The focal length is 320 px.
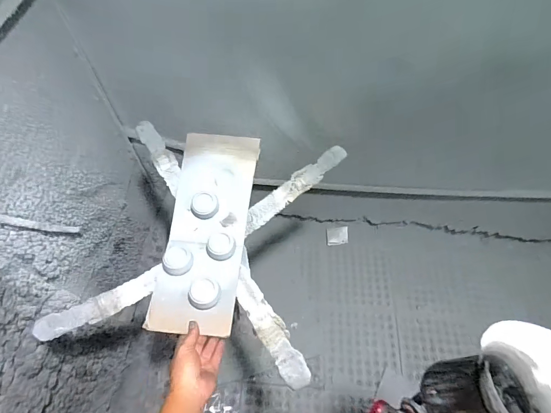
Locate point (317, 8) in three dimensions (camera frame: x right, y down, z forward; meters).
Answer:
(0.122, -0.574, 0.940)

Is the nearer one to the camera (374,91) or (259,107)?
(374,91)

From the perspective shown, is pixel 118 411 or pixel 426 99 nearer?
pixel 426 99

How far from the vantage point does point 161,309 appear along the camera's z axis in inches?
25.86

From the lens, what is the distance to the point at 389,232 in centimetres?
157.2

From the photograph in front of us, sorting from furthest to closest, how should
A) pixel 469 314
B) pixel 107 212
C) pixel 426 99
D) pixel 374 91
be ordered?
pixel 469 314, pixel 107 212, pixel 374 91, pixel 426 99

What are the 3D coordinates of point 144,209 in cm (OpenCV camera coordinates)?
(-55.4, 1.3, 136.9)

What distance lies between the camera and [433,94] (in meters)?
0.81

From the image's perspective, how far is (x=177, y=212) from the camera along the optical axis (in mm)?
775

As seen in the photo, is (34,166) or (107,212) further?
(107,212)

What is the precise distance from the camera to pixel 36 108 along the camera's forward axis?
0.75m

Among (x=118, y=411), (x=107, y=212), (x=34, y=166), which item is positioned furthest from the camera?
(x=118, y=411)

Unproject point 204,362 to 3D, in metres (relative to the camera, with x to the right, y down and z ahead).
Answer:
(-0.134, 0.293, 0.608)

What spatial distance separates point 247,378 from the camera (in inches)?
49.25

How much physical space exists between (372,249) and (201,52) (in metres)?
1.13

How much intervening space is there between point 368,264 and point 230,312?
3.396 ft

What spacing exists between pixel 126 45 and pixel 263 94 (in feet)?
1.48

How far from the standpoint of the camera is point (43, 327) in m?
0.58

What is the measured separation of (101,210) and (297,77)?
751 millimetres

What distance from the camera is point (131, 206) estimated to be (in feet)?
4.21

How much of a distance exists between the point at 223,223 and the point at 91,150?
0.51 metres

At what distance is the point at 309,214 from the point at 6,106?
3.908ft

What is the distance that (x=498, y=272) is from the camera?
5.118 feet
